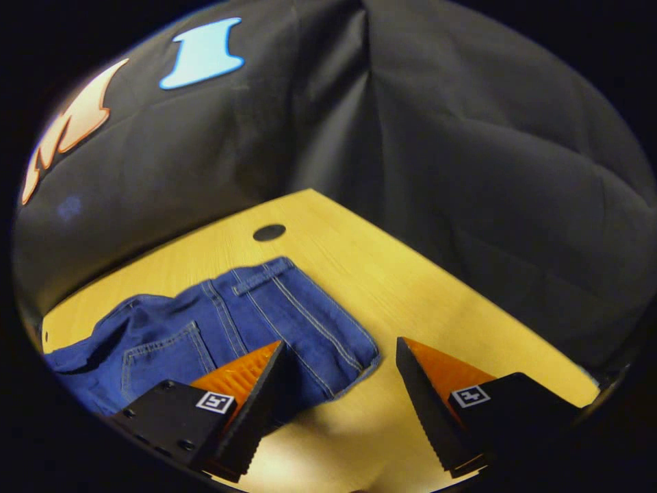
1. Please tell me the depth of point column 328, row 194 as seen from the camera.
Around 553 mm.
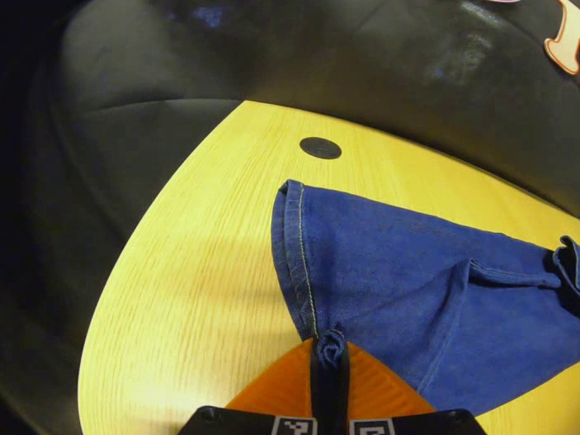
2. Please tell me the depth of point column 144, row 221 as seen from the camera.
Around 201 mm.
